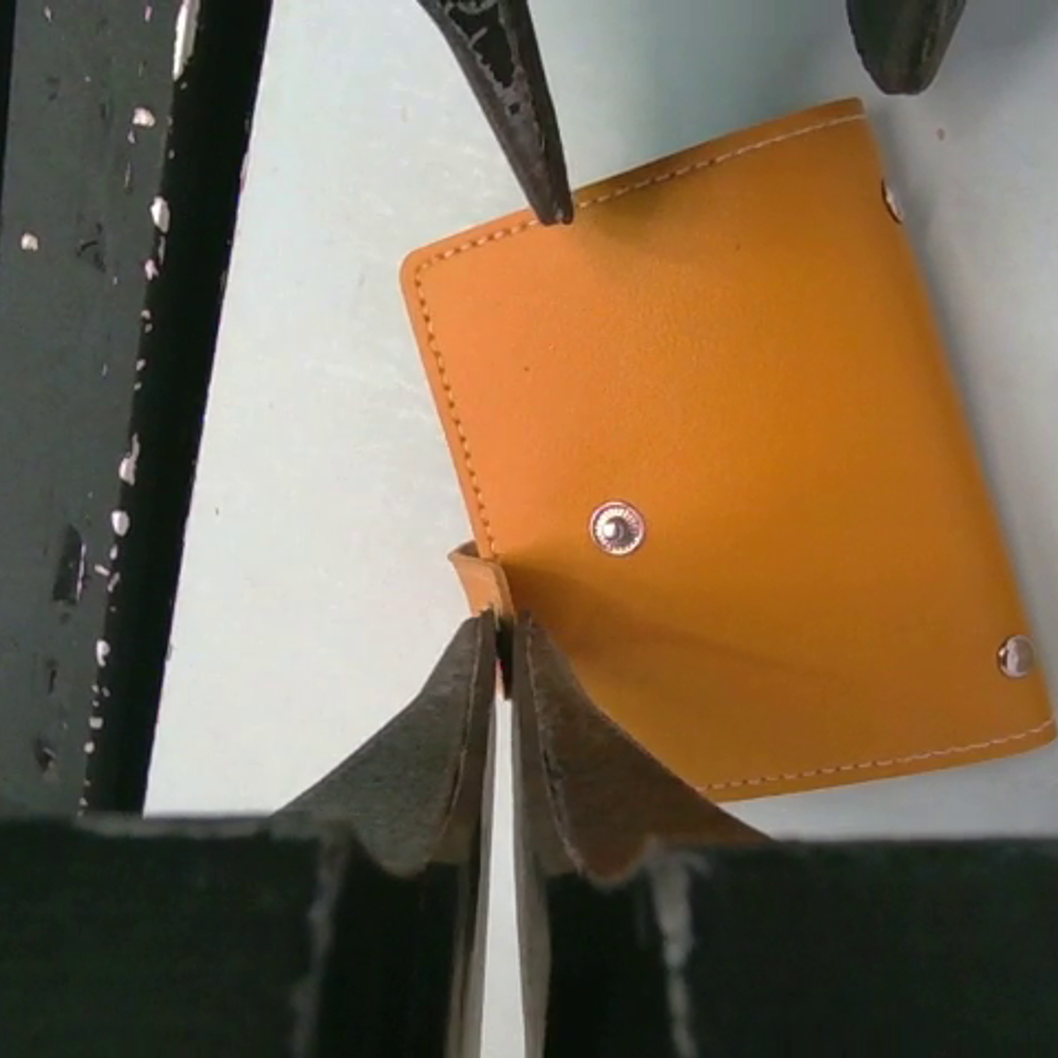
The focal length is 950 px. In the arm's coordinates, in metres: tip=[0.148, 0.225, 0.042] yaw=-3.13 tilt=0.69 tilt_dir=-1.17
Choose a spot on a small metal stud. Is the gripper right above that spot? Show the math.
Small metal stud: at (618, 527)
Spot straight below the gripper: (524, 612)
Gap right in the image ~ 0.015 m
Gap up in the image ~ 0.016 m
Image right, in the arm's axes = (cos(yaw), sin(yaw)) = (cos(-3.13), sin(-3.13)) = (-1.000, -0.012)
Image up, in the arm's axes = (-sin(yaw), cos(yaw)) = (0.012, -1.000)
Move = gap right * image right + gap up * image up = 0.015 * (-1.000, -0.012) + 0.016 * (0.012, -1.000) = (-0.015, -0.016) m
Goal = tip + move = (0.148, 0.225) + (-0.015, -0.016) = (0.133, 0.209) m
Distance to move = sqrt((-0.015)**2 + (-0.016)**2) = 0.022 m
Lined up (within 0.02 m)? 0.022 >= 0.02, so no
